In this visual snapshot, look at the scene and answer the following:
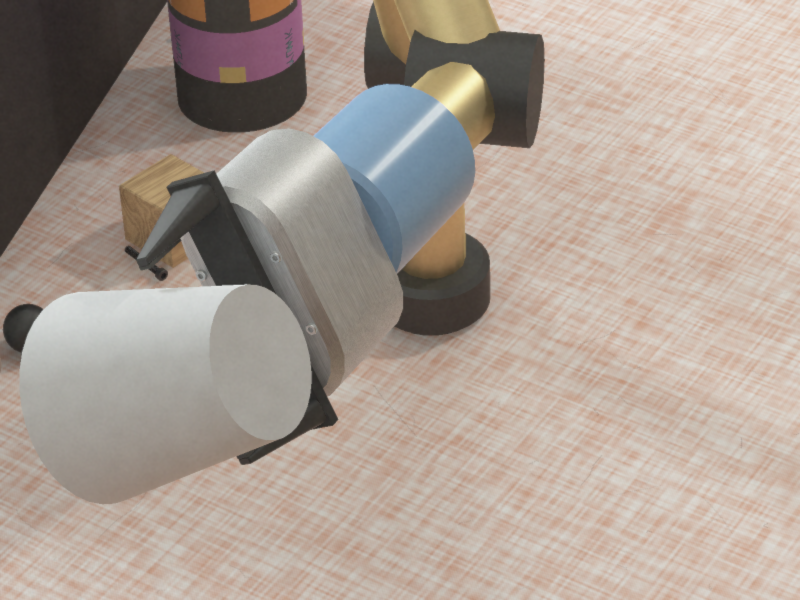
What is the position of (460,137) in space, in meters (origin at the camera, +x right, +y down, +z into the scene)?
(0.027, -0.072, 1.151)

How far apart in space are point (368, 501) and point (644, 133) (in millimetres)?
388

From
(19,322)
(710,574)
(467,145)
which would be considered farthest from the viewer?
(19,322)

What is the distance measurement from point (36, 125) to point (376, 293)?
611 mm

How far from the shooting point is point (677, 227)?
1.630 meters

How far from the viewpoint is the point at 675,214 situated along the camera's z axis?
5.380 ft

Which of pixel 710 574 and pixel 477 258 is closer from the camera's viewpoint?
pixel 710 574

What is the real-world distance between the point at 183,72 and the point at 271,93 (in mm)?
60

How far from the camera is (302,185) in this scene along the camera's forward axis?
42.01 inches

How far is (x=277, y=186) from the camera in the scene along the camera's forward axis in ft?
3.473

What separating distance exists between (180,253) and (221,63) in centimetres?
14.9

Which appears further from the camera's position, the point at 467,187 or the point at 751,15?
the point at 751,15

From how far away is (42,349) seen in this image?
39.86 inches

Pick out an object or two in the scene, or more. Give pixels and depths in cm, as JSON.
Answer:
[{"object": "bolt", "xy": [156, 270], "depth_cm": 160.3}]

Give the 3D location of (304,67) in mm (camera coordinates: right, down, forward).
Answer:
(-64, -156, 1738)

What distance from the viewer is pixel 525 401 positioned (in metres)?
1.506

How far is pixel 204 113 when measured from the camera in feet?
5.650

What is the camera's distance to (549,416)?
1.496 m
